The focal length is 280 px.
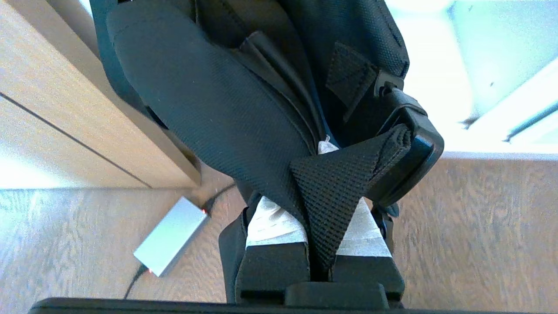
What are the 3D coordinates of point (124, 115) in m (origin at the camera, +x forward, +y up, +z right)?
(0.481, 0.075, -0.263)

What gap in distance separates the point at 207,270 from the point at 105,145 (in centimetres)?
45.0

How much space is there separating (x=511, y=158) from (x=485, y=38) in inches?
15.74

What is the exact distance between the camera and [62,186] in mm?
894

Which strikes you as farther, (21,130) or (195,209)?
(195,209)

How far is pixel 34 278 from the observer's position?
32.93 inches

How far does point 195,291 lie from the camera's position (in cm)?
80.6

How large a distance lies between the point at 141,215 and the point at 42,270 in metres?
0.320

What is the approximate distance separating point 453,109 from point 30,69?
1061 millimetres

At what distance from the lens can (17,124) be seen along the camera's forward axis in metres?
0.517

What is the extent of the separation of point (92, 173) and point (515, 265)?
1227 mm

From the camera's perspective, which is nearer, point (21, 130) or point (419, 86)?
point (21, 130)

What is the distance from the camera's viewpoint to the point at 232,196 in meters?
0.904

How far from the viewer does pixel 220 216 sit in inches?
34.76

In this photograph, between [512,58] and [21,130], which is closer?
[21,130]

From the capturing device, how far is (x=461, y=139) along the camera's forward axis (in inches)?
35.20

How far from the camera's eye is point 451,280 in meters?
0.809

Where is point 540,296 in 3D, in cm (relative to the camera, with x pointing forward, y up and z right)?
(79.0, -38.1, 72.8)

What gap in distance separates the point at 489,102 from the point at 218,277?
0.969 meters

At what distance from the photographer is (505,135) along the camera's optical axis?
883mm

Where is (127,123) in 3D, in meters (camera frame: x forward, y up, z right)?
(0.507, 0.065, -0.274)
